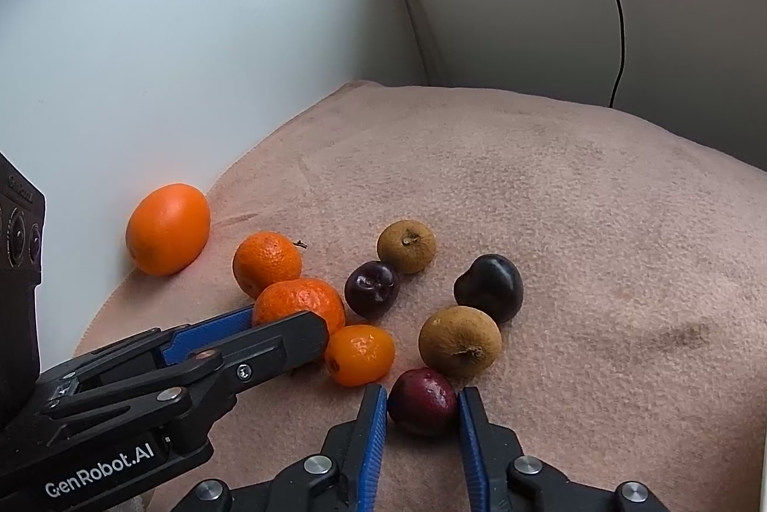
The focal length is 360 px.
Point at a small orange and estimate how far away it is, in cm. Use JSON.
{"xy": [361, 352], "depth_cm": 13.1}
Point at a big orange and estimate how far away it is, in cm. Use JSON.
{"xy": [303, 294], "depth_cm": 14.0}
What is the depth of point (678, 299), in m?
0.124
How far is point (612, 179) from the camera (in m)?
0.171
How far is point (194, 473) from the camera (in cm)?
13.0
